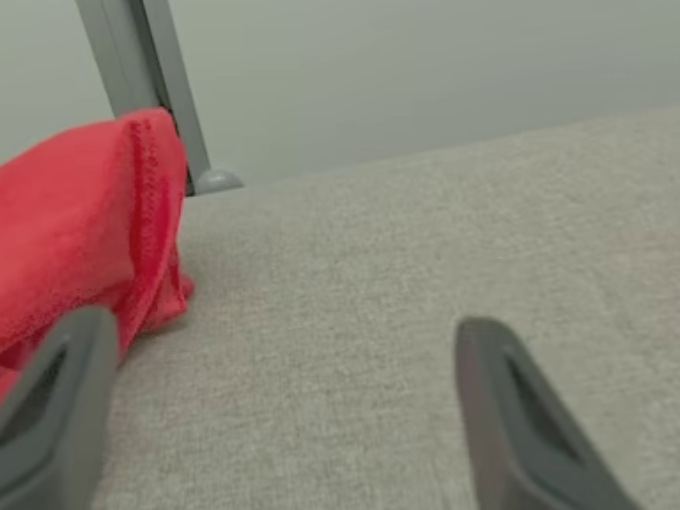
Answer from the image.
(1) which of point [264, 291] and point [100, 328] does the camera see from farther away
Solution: point [264, 291]
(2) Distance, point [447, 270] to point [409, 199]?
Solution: 0.066 m
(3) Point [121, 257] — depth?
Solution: 0.255 m
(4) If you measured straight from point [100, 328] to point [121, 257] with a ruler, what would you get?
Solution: 0.162 m
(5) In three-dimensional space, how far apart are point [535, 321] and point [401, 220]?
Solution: 0.087 m
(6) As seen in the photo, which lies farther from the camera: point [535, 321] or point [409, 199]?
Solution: point [409, 199]
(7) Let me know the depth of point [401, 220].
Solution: 0.331 m
